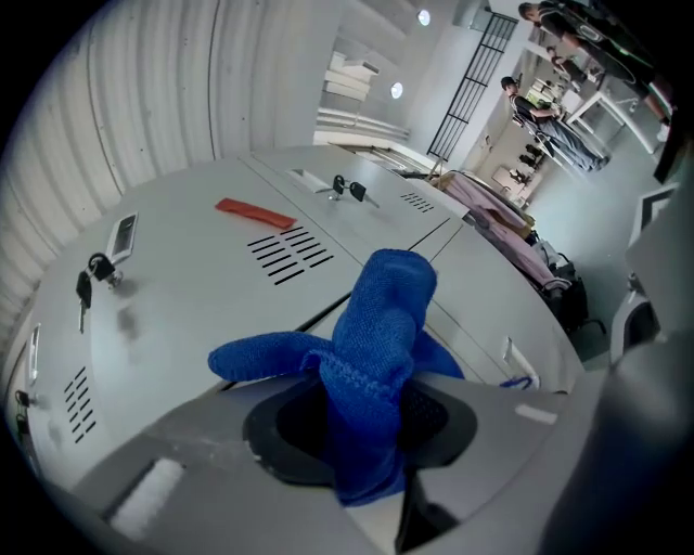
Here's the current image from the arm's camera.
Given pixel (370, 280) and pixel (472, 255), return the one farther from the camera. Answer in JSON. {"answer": "pixel (472, 255)"}
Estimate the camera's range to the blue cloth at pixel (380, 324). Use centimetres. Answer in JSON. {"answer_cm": 7.8}
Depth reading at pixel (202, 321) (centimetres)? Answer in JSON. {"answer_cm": 9.0}
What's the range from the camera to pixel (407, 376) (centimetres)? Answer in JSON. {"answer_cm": 7.2}
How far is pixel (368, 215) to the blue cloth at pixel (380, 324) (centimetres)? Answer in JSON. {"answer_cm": 19.3}
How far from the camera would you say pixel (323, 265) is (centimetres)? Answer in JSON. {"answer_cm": 15.5}
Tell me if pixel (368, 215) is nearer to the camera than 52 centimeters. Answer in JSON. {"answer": true}
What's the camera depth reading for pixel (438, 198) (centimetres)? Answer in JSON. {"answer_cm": 80.4}
